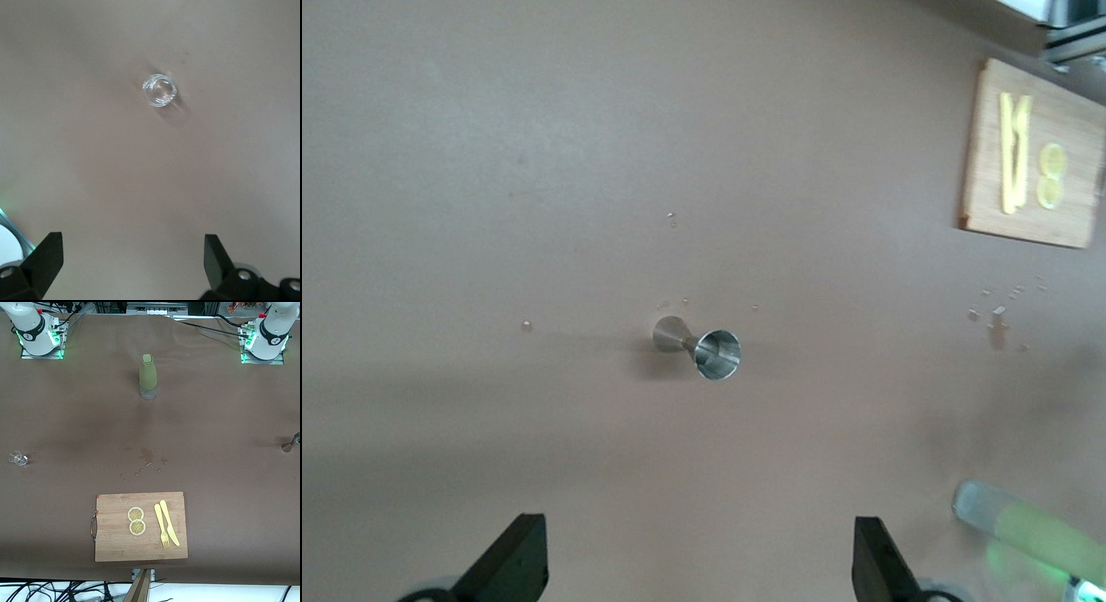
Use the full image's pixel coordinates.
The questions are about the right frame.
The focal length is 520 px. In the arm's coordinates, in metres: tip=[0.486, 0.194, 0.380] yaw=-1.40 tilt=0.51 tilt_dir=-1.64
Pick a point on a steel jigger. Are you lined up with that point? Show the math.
Steel jigger: pixel (705, 348)
Where the gripper would land: (530, 323)
Error right in the picture ≈ 0.141 m
Error up in the picture ≈ -0.024 m
Picture right, in the arm's axes = (cos(yaw), sin(yaw)) = (cos(-1.40), sin(-1.40)) = (0.170, -0.985)
Picture up, in the arm's axes = (-sin(yaw), cos(yaw)) = (0.985, 0.170)
Move = error right × picture right + error up × picture up = 0.141 × (0.170, -0.985) + (-0.024) × (0.985, 0.170) = (0.000, -0.143) m
Target = tip + move = (0.486, 0.194) + (0.000, -0.143) = (0.486, 0.051) m
Distance to move = √(0.000² + (-0.143)²) = 0.143 m
Lined up (within 0.02 m)? 0.143 ≥ 0.02, so no
